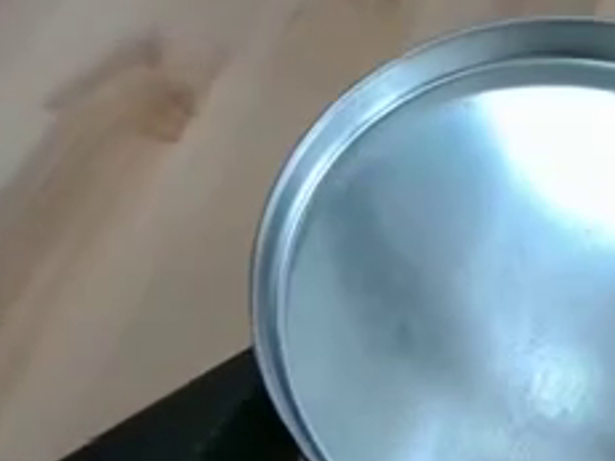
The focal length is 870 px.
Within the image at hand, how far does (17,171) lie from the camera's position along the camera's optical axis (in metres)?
0.237

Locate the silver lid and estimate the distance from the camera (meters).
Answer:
(573, 379), 0.086 meters

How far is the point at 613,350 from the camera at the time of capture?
8.6 cm

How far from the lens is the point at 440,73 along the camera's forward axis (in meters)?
0.101

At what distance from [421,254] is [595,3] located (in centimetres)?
16.6

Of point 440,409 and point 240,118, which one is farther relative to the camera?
point 240,118

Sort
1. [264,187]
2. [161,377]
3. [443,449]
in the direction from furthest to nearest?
[264,187] → [161,377] → [443,449]

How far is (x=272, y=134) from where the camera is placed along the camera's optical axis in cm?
22.8

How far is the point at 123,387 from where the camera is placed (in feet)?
0.658

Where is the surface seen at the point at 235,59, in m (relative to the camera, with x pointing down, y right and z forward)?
(-0.046, -0.018, 0.244)

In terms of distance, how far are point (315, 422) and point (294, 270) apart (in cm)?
1.7

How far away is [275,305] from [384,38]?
0.522 ft

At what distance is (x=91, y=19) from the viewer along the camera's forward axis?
261mm

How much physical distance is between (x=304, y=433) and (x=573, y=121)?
0.150ft

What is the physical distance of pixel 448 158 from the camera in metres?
0.098

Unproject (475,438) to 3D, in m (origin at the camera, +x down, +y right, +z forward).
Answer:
(0.021, 0.017, 0.085)

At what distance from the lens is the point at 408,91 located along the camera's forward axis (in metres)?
0.102

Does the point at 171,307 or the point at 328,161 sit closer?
the point at 328,161
